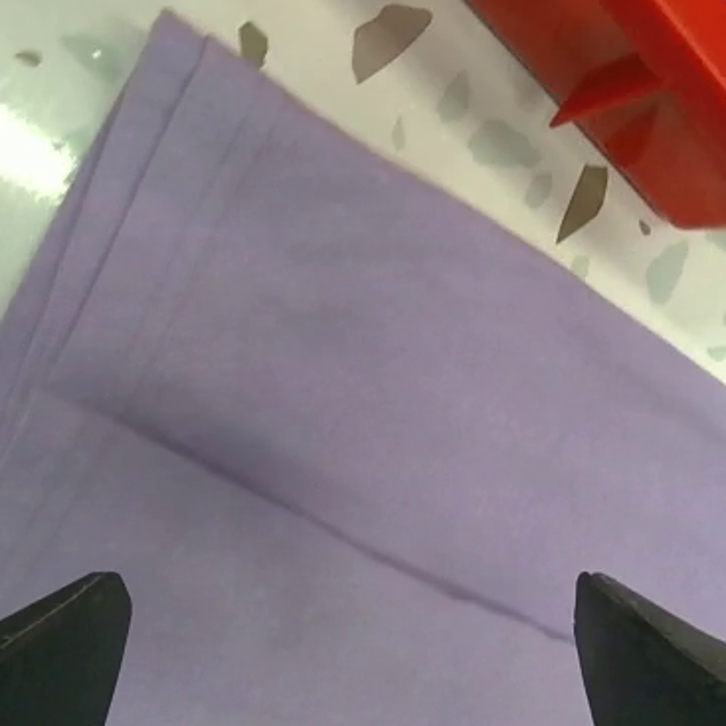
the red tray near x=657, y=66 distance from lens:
15.5 cm.
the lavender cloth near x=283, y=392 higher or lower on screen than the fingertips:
Higher.
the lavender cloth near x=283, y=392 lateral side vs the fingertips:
Left.
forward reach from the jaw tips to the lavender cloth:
7.4 cm.
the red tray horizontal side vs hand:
Right.
